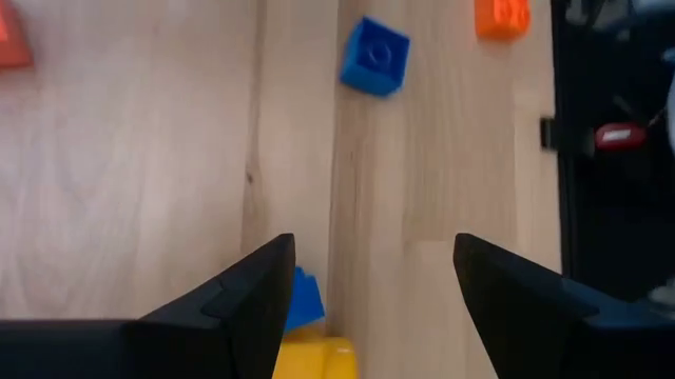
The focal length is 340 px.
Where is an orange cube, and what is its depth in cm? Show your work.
Position in the image: (502, 15)
Opposite edges: (476, 20), (529, 20)
Size in the image = 529 − 476 = 53 px
True size ≈ 3.5 cm
Depth = focal length × true size / size in the image = 340 × 3.5 / 53 = 22.5 cm
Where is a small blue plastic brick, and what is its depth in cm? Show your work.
Position in the image: (378, 46)
Opposite edges: (365, 92), (386, 28)
Size in the image = √((386 − 365)² + (92 − 28)²) = 67 px
True size ≈ 3.6 cm
Depth = focal length × true size / size in the image = 340 × 3.6 / 67 = 18.3 cm
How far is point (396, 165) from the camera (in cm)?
21.0
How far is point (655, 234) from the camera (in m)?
0.293
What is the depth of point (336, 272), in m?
0.190
